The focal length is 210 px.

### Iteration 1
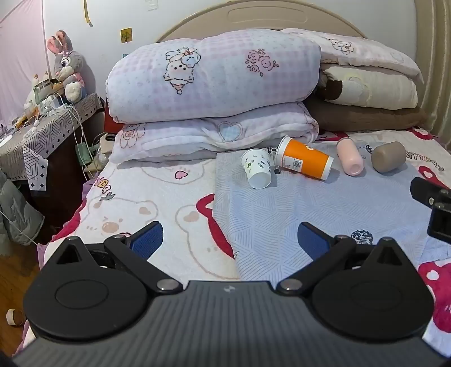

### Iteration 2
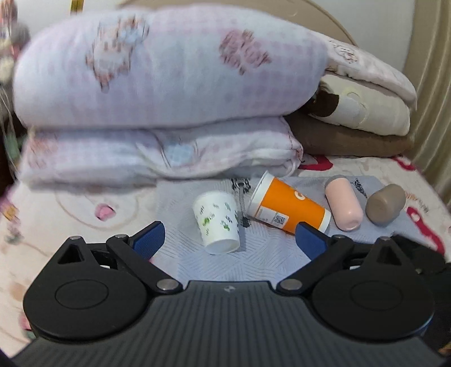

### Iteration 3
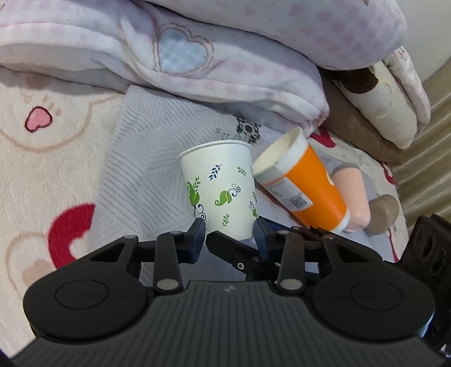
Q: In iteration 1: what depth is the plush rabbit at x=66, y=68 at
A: 81.1 cm
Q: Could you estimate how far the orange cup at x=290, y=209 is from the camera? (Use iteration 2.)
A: 32.1 cm

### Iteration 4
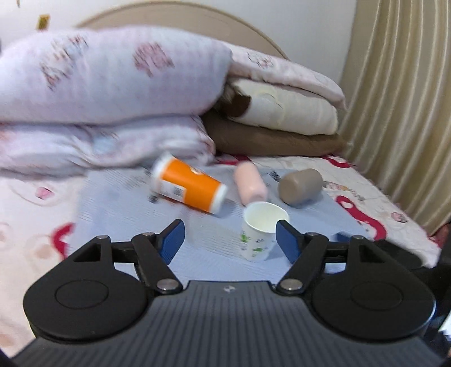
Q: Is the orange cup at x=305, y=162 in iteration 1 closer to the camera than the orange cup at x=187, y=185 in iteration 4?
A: No
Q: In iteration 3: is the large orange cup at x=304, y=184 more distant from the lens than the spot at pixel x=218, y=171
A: Yes
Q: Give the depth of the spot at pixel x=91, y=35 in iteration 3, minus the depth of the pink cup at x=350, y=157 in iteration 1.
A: -32.8 cm
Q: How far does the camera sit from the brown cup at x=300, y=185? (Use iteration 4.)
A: 45.0 cm
